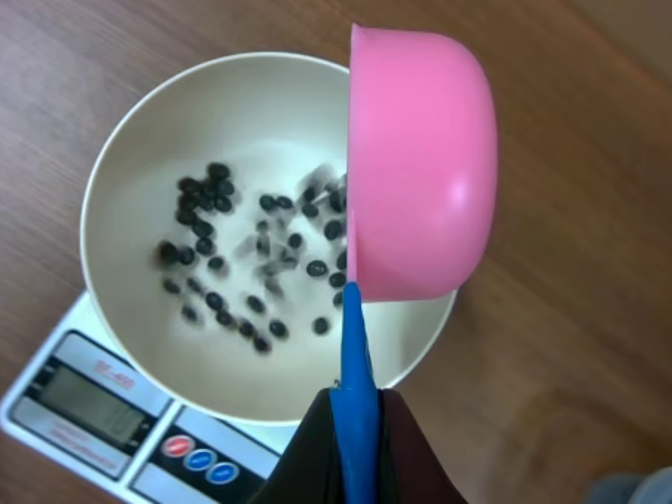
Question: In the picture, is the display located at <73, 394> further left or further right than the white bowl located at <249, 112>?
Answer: left

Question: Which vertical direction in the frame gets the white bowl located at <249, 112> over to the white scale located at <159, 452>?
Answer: down

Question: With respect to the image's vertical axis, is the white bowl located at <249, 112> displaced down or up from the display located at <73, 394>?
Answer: up

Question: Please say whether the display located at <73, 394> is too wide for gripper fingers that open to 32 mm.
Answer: no

